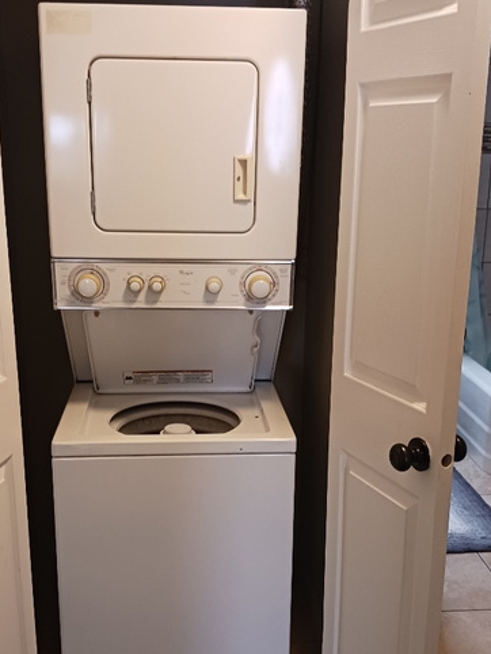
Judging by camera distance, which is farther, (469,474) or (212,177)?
(469,474)

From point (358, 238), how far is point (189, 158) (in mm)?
467

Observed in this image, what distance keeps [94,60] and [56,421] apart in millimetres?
1153

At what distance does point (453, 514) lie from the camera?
126 inches

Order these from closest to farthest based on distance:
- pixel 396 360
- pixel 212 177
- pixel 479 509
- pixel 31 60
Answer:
1. pixel 396 360
2. pixel 212 177
3. pixel 31 60
4. pixel 479 509

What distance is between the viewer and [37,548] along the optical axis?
8.30 feet

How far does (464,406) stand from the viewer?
3.81m

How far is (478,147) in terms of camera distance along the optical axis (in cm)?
136

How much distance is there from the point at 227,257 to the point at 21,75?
0.83 m

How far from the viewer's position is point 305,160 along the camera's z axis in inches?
92.9

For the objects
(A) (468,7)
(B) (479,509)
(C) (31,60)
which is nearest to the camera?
(A) (468,7)

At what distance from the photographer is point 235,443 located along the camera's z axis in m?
1.88

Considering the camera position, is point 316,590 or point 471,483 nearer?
point 316,590

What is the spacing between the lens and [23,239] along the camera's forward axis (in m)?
2.32

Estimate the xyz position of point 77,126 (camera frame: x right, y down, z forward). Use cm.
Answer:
(-38, -46, 183)

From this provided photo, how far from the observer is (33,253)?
2.33 m

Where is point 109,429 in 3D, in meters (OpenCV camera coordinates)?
(-0.34, 0.25, 1.94)

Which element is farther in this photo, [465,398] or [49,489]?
[465,398]

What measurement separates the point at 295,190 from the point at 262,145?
131 mm

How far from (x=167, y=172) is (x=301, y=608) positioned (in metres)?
1.49

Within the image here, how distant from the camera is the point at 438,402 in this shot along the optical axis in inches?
57.9

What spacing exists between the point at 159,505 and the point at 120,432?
0.25 m

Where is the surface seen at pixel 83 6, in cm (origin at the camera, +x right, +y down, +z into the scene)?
(-36, -71, 178)
